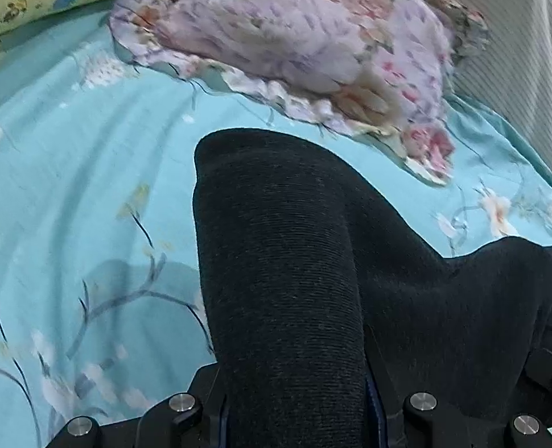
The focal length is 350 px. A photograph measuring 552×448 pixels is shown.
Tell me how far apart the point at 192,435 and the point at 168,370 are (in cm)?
11.3

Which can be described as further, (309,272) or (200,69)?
(200,69)

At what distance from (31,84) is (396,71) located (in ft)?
1.294

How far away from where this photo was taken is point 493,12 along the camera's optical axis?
0.390 metres

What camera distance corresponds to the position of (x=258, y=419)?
0.080 m

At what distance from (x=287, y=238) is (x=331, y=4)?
37.4 cm

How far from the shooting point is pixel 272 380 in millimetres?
84

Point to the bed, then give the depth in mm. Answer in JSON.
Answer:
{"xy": [25, 204], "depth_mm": 182}

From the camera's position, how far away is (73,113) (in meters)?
0.241

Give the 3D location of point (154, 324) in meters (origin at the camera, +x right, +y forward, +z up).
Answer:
(-0.070, 0.187, -0.056)

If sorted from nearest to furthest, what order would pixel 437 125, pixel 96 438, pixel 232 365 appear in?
pixel 96 438 → pixel 232 365 → pixel 437 125

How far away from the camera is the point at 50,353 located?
145 mm

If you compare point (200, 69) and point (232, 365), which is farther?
point (200, 69)

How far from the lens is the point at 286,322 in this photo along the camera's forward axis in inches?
3.65

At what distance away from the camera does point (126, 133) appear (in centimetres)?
25.5

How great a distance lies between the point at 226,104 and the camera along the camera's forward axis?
33.1 cm

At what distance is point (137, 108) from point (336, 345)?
265 millimetres

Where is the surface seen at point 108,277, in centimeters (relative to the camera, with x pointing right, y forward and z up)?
(-9.9, 19.0, -3.0)
